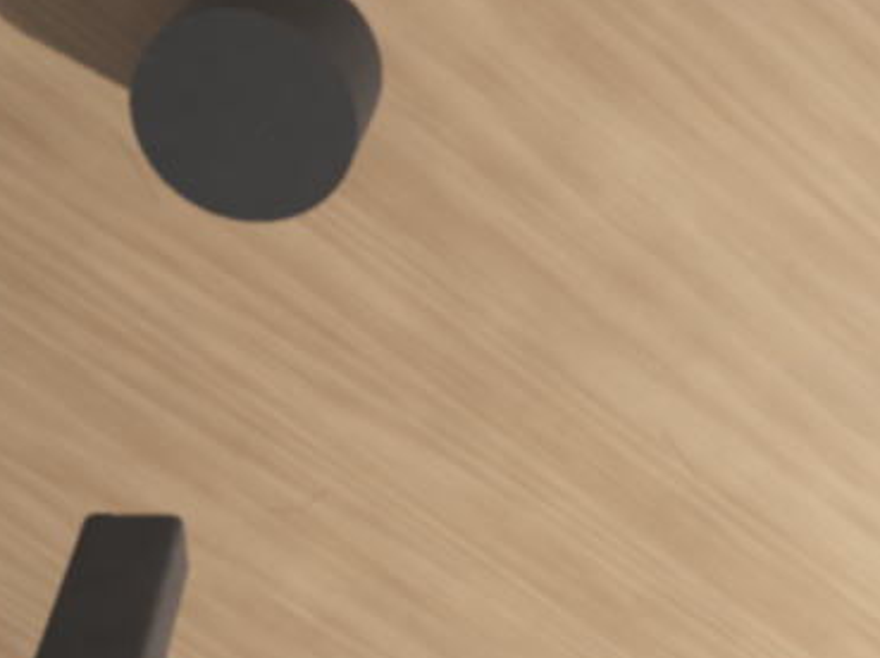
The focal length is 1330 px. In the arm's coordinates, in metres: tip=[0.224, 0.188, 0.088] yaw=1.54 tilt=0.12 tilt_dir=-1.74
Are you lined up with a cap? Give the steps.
Cap: pixel (258, 94)
Where the gripper would land: (595, 92)
Offset right in the picture ≈ -0.053 m
Offset up in the picture ≈ 0.006 m
Picture right, in the arm's axes = (cos(yaw), sin(yaw)) = (cos(1.54), sin(1.54)) = (0.031, 1.000)
Picture up, in the arm's axes = (-sin(yaw), cos(yaw)) = (-1.000, 0.031)
Move = offset right × picture right + offset up × picture up = -0.053 × (0.031, 1.000) + 0.006 × (-1.000, 0.031) = (-0.008, -0.053) m
Target = tip + move = (0.224, 0.188) + (-0.008, -0.053) = (0.216, 0.135) m
Distance to move = √((-0.008)² + (-0.053)²) = 0.054 m
Lined up (within 0.02 m)? 0.054 ≥ 0.02, so no
